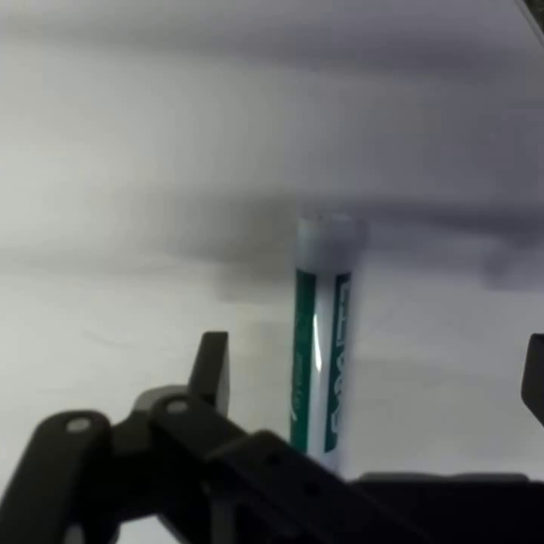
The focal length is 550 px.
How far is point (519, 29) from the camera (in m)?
0.173
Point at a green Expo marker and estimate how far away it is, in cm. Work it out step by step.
Position in the image: (327, 240)
Opposite edges: (294, 338), (347, 343)
Span in the image = √((347 - 294)² + (343 - 338)²) = 53 px
Actual span ≈ 2.0 cm
Depth = focal length · actual span / span in the image = 550 · 2.0 / 53 = 20.8 cm
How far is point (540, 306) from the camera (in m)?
0.205
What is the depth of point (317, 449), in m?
0.208
